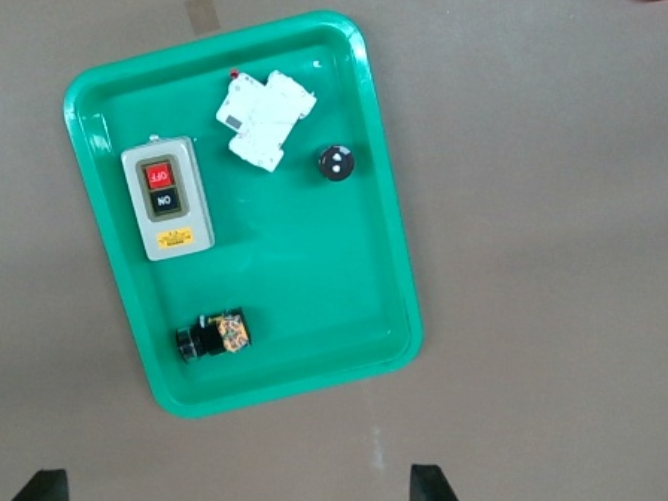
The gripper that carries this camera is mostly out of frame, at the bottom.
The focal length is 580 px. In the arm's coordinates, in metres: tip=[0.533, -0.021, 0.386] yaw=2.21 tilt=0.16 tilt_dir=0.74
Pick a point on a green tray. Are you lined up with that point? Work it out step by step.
Green tray: pixel (309, 254)
Where the gripper would land: (261, 225)
Offset right in the image ≈ 0.046 m
Offset up in the image ≈ -0.029 m
Image right, in the arm's axes = (cos(yaw), sin(yaw)) = (cos(2.21), sin(2.21)) = (-0.597, 0.803)
Image up, in the arm's axes = (-sin(yaw), cos(yaw)) = (-0.803, -0.597)
Move = offset right · image right + offset up · image up = 0.046 · (-0.597, 0.803) + (-0.029) · (-0.803, -0.597) = (-0.004, 0.054) m
Goal = tip + move = (0.533, -0.021) + (-0.004, 0.054) = (0.529, 0.033) m
Distance to move = √((-0.004)² + 0.054²) = 0.054 m
Lined up (within 0.02 m)? 0.054 ≥ 0.02, so no
